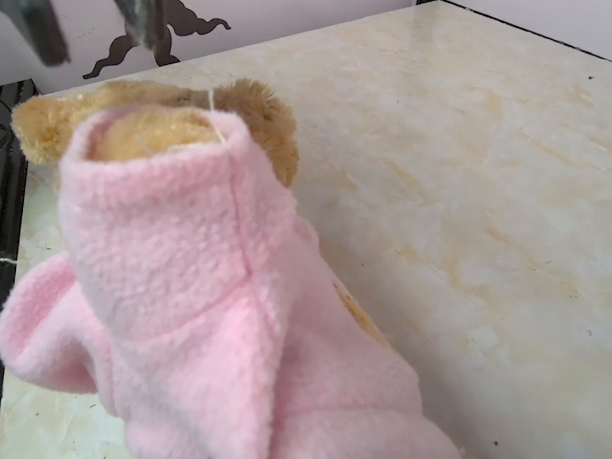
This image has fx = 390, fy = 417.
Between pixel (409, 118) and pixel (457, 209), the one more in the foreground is pixel (457, 209).
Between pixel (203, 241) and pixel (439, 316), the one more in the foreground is pixel (203, 241).
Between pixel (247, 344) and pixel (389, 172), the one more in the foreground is pixel (247, 344).
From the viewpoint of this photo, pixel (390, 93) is 492 mm away.
